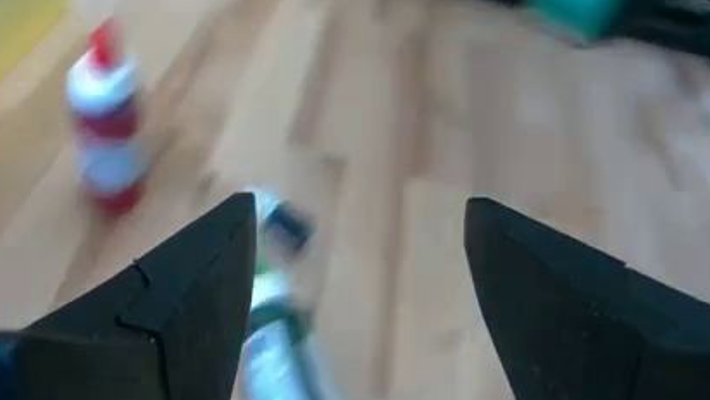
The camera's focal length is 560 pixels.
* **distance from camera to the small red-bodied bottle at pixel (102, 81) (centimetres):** 26
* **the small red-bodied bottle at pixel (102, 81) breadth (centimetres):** 3
